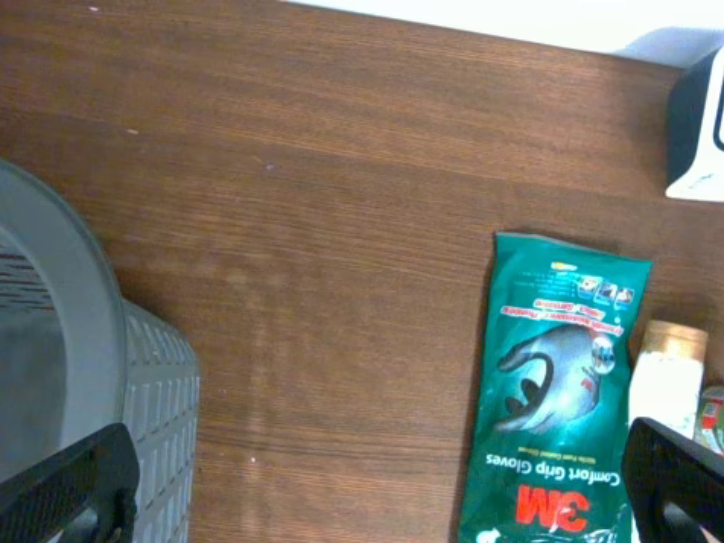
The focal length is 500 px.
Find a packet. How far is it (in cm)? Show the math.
Position in the image: (545, 499)
Edges: (481, 389), (626, 401)
Size in pixels = √((626 − 481)² + (401 − 389)²) = 145 px
Actual size ≈ 12.6 cm
Depth = focal length × actual size ÷ size in pixels = 500 × 12.6 ÷ 145 = 43.4 cm
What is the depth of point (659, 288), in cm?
46.6
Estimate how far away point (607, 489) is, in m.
0.41
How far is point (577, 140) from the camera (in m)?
0.48
